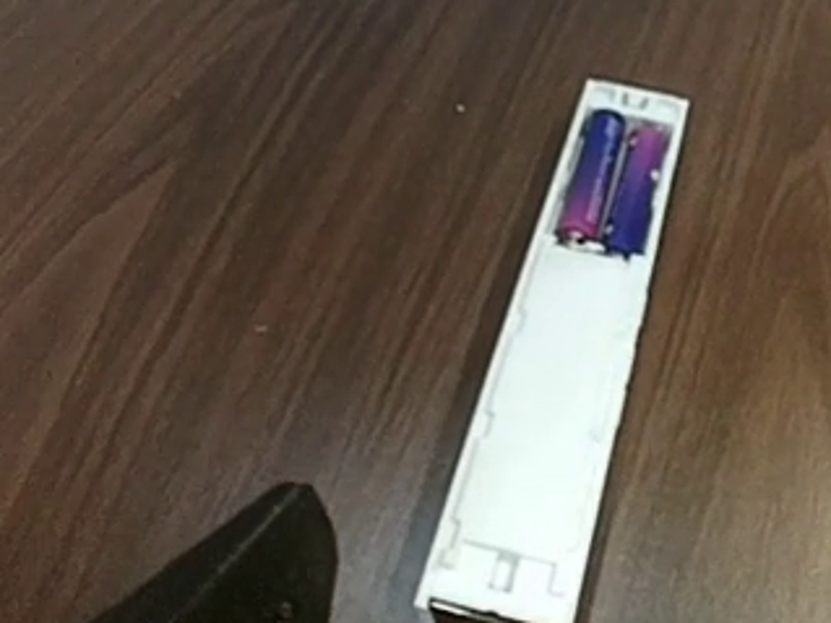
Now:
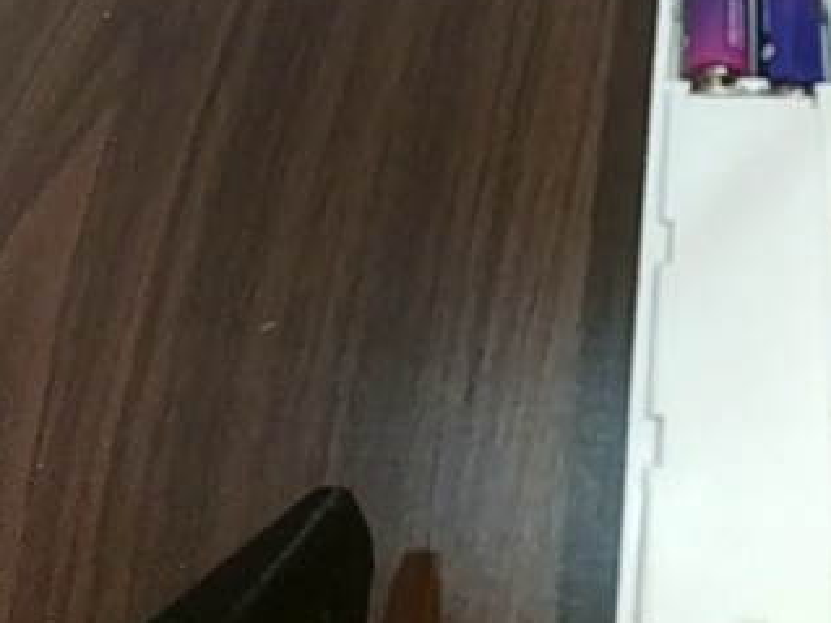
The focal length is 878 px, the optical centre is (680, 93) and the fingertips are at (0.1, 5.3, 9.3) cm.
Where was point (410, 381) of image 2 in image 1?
[347, 382]
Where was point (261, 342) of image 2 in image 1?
[255, 337]
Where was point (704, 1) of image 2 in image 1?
[578, 191]
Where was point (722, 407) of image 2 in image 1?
[530, 416]
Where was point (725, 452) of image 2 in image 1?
[524, 439]
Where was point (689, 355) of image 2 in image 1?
[517, 384]
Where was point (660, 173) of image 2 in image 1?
[525, 285]
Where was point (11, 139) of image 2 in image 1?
[91, 161]
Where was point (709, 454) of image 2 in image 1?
[515, 438]
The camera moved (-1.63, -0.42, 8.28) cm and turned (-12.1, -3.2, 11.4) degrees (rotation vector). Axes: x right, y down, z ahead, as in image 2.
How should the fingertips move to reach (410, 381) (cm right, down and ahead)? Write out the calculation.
In image 1: (347, 382)
Lens distortion: too large to triangulate
Estimated depth ≈ 12.4 cm
Right of the camera ≈ -4.1 cm
Down from the camera ≈ 4.4 cm
From the fingertips = (right, down, depth) - fingertips = (-4.1, 4.4, 12.4) - (0.1, 5.3, 9.3) = (-4.2, -0.9, 3.1) cm
Between the fingers? no
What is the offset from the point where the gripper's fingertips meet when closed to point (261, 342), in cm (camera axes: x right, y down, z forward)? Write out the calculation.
In image 1: (255, 337)
Lens distortion: too large to triangulate
Estimated depth ≈ 12.8 cm
Right of the camera ≈ -6.8 cm
Down from the camera ≈ 4.0 cm
From the fingertips = (right, down, depth) - fingertips = (-6.8, 4.0, 12.8) - (0.1, 5.3, 9.3) = (-6.9, -1.3, 3.5) cm
Between the fingers? no
